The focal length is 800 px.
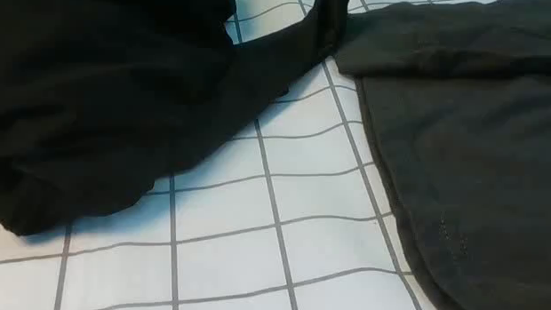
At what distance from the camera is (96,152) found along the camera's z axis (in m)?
0.352

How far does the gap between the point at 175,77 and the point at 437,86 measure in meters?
0.157

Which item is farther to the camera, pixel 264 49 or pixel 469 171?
pixel 264 49

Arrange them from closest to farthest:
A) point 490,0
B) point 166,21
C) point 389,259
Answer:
point 389,259
point 166,21
point 490,0

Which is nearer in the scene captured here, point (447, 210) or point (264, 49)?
point (447, 210)

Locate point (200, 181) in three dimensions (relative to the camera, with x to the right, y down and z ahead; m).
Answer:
(-0.037, 0.013, 0.396)

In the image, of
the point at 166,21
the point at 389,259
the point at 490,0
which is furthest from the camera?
the point at 490,0

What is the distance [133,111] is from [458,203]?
0.505ft

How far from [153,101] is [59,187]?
0.195ft

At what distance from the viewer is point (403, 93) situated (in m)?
0.452

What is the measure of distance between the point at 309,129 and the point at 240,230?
0.301 ft

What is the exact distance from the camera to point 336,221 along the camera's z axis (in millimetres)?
363

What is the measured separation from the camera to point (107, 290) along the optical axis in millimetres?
331

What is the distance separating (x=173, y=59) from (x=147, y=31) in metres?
0.024

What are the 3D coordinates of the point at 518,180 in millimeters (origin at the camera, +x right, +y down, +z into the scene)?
(117, 12, 380)

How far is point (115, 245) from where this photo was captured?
0.357m

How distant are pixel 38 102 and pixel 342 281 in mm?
147

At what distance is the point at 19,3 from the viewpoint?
363 mm

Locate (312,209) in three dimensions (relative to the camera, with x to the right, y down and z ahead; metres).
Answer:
(0.017, 0.025, 0.372)

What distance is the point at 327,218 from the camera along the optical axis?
36.6 cm

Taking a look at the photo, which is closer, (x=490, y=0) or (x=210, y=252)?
(x=210, y=252)

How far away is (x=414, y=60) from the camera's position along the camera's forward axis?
0.464 metres

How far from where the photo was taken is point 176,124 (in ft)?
1.269
